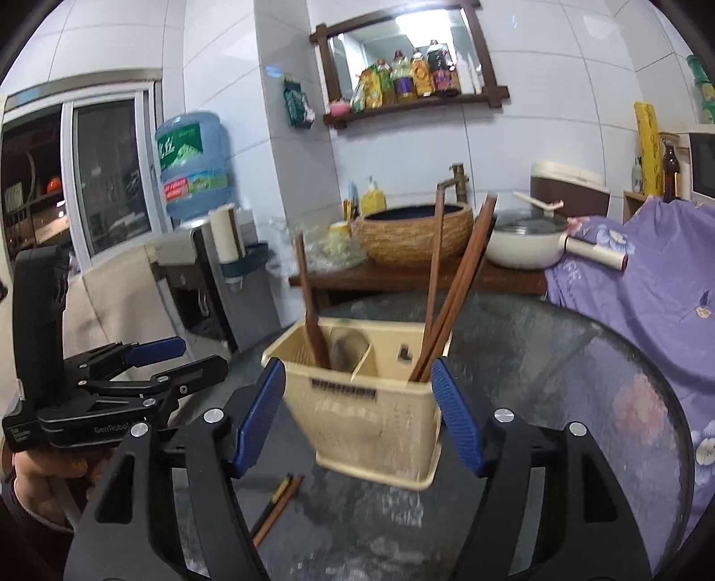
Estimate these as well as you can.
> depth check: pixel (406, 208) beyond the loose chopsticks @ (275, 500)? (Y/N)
Y
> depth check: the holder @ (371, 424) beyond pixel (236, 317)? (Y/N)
N
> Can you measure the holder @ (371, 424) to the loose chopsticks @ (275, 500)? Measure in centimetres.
~15.6 centimetres
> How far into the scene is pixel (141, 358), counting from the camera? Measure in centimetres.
~16.8 centimetres
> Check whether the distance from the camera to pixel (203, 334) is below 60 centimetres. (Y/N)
N
